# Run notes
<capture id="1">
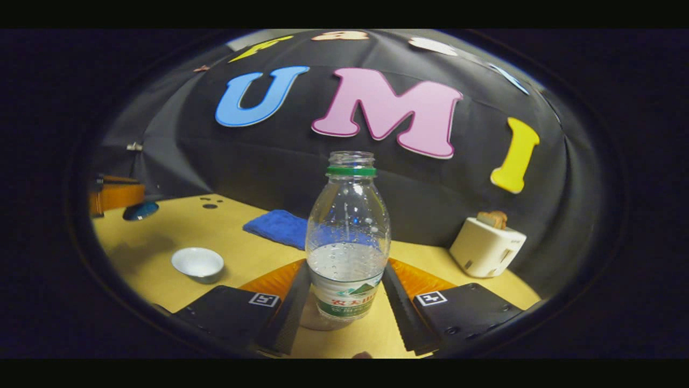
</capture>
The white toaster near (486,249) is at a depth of 36.8 centimeters.
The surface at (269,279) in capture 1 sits 10.6 centimeters from the camera.
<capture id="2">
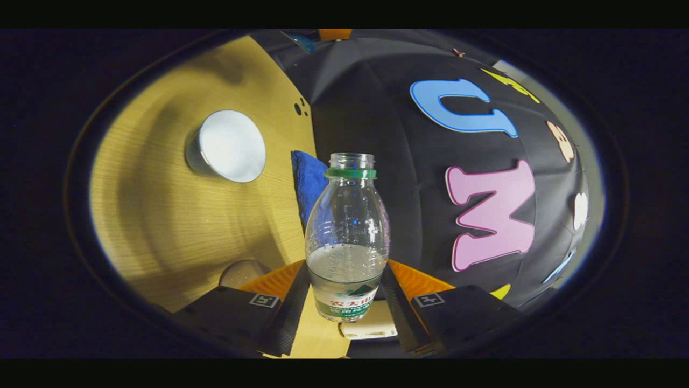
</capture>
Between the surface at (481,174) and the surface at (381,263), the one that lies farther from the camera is the surface at (481,174).
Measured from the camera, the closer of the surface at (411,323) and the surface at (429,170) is the surface at (411,323).
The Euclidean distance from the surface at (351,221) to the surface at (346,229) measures 0.6 centimeters.
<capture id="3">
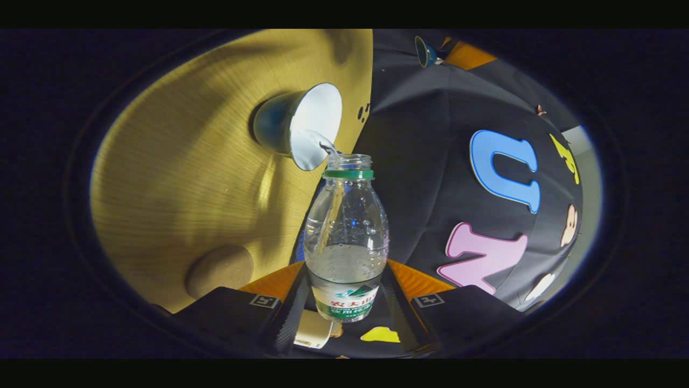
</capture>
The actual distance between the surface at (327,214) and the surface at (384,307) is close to 49.8 centimeters.
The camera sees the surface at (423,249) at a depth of 48.6 centimeters.
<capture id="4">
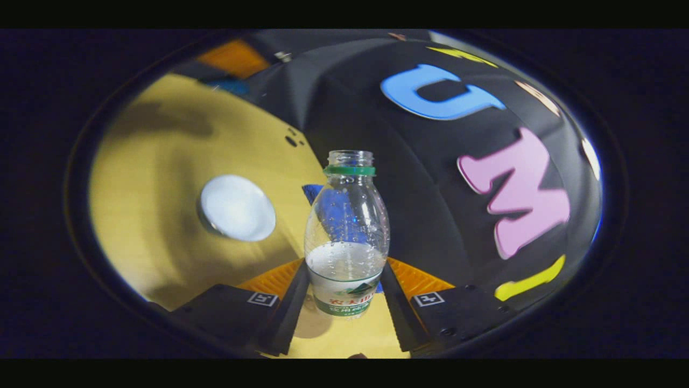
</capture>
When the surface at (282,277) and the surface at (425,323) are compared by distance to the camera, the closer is the surface at (425,323).
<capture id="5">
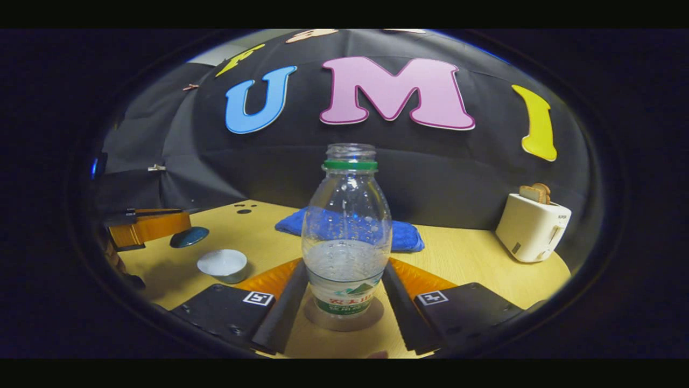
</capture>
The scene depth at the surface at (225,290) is 7.4 centimeters.
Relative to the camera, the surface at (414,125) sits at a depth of 45.0 centimeters.
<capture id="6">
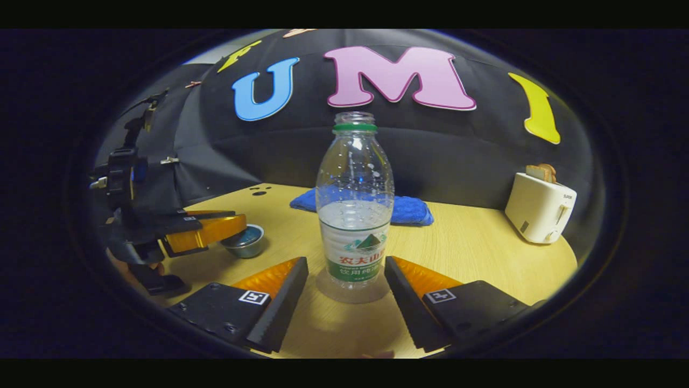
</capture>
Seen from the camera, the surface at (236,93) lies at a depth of 51.0 centimeters.
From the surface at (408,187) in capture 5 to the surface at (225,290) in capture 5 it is 55.6 centimeters.
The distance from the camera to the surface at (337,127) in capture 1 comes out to 50.1 centimeters.
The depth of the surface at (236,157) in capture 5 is 60.9 centimeters.
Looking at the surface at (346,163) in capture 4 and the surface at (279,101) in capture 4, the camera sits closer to the surface at (346,163) in capture 4.
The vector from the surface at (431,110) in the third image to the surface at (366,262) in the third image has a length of 72.8 centimeters.
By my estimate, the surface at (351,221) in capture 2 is 10.9 centimeters from the camera.
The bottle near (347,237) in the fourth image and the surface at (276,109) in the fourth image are 75.2 centimeters apart.
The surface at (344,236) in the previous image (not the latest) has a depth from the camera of 11.0 centimeters.
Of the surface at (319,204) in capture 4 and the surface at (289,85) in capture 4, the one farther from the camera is the surface at (289,85) in capture 4.
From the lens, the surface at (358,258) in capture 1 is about 11.1 centimeters away.
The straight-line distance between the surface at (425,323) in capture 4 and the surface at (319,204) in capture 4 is 10.1 centimeters.
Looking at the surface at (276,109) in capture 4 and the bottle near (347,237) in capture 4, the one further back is the surface at (276,109) in capture 4.
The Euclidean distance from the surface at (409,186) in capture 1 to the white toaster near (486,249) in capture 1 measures 33.3 centimeters.
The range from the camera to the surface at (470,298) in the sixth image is 6.3 centimeters.
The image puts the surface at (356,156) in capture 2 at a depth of 10.7 centimeters.
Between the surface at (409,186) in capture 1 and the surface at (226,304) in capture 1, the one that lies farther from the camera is the surface at (409,186) in capture 1.
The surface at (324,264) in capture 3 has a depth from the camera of 11.3 centimeters.
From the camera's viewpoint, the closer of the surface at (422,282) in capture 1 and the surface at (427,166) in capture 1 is the surface at (422,282) in capture 1.
